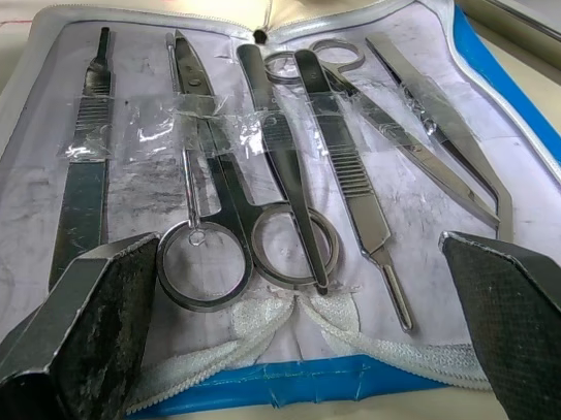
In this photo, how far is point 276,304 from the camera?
9.2 centimetres

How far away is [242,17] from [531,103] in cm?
13.2

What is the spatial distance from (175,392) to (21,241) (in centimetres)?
5.4

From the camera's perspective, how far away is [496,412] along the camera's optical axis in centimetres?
7.9

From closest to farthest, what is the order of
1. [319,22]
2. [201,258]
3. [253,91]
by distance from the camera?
[201,258], [253,91], [319,22]

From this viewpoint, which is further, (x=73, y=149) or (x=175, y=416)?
(x=73, y=149)

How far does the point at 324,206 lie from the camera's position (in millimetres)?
113

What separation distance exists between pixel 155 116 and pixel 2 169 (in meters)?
0.05

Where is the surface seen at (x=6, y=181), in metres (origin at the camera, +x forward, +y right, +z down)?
(0.106, -0.074, -0.008)

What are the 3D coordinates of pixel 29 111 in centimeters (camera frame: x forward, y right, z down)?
(12.7, -8.0, -3.1)

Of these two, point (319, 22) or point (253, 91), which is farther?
point (319, 22)

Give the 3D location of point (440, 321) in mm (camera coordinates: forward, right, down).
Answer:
(93, 36, 25)

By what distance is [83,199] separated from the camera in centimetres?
10.5

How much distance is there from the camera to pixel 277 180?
117mm

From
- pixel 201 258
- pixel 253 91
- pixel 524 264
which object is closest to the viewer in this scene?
pixel 524 264

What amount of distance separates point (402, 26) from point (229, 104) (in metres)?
0.10

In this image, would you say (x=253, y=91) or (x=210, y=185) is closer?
(x=210, y=185)

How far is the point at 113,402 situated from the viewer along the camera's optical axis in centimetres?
6.9

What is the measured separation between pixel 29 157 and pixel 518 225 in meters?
0.14

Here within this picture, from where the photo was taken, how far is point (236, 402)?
0.262 ft

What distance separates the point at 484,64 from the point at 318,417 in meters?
0.15

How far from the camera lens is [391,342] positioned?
3.44 inches

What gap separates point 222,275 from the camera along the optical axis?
97 mm
